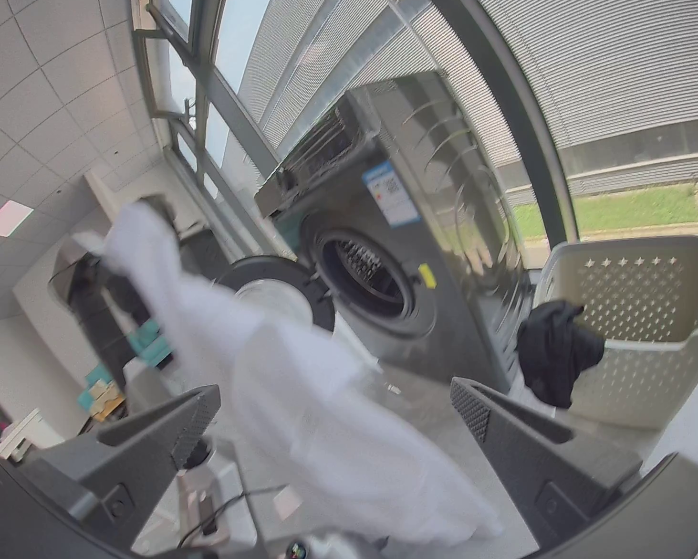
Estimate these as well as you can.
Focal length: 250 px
1. Where along the depth axis is the surface at (494, 137), counting from the camera? Use a full sentence.
The z-distance from the camera to the surface at (494, 137) is 569 mm.
2. How far away does the surface at (532, 336) sit from the point where this was shot? Use a full sentence.
Seen from the camera, the surface at (532, 336) lies at a depth of 365 mm.
3. Does the surface at (203, 81) sit beyond the 2400 mm mark from the camera? (Y/N)
N.
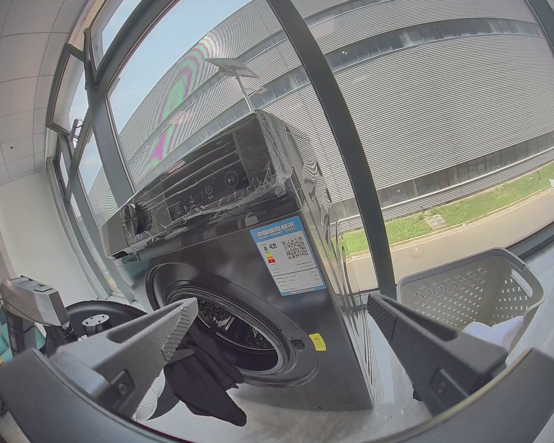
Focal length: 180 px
4. Where along the depth axis is the surface at (308, 221), counting from the camera? Use a full sentence.
The z-distance from the camera to the surface at (308, 221) is 222 mm.
5. How far away does the surface at (203, 147) sit from the point where this was shot? Use a full sentence.
Seen from the camera, the surface at (203, 147) lies at a depth of 212 mm.
6. Does the surface at (170, 283) sit beyond the 900 mm mark from the camera? (Y/N)
N.
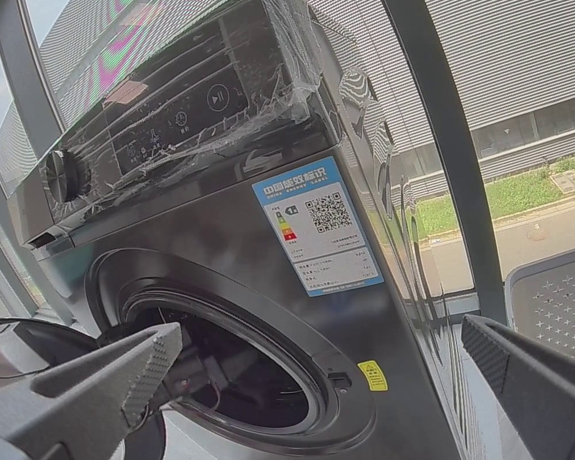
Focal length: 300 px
7. Where along the depth axis is the surface at (93, 204), counting from the camera? Use a full sentence.
The z-distance from the camera to the surface at (93, 204) is 300 mm.
8. How far away does the surface at (290, 71) sit from the point where this was shot? Use a full sentence.
Seen from the camera, the surface at (290, 71) lies at a depth of 168 mm.
9. Does the surface at (254, 105) sit beyond the 100 mm mark from the camera? (Y/N)
Y.
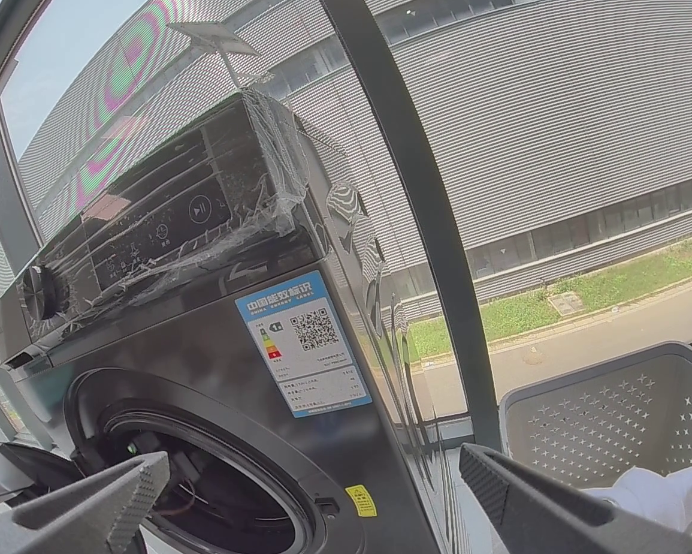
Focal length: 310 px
10. Where along the depth axis is the surface at (289, 430), counting from the camera? Use a full sentence.
The z-distance from the camera to the surface at (289, 430) is 253 mm.
11. How far away does the surface at (308, 527) sit from the point where this was shot? Use a full sentence.
Seen from the camera, the surface at (308, 527) lies at a depth of 308 mm.
12. Does the surface at (73, 390) sit beyond the 700 mm mark from the camera? (Y/N)
N.
